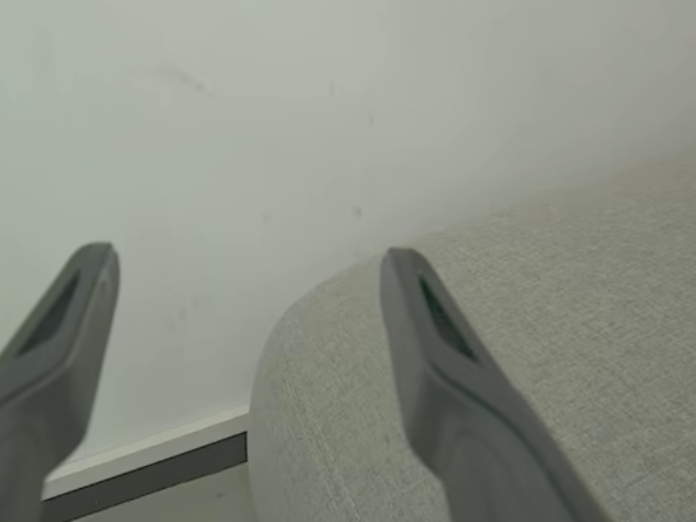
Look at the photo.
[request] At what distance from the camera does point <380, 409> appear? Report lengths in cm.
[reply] About 31.6 centimetres
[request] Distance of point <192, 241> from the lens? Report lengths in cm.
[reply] About 63.2 centimetres
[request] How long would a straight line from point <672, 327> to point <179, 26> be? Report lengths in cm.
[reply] About 42.9 centimetres
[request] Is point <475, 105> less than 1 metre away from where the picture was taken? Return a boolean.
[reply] True
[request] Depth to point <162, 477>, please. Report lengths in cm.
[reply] About 73.9 centimetres
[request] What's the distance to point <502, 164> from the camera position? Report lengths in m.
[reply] About 0.711 metres
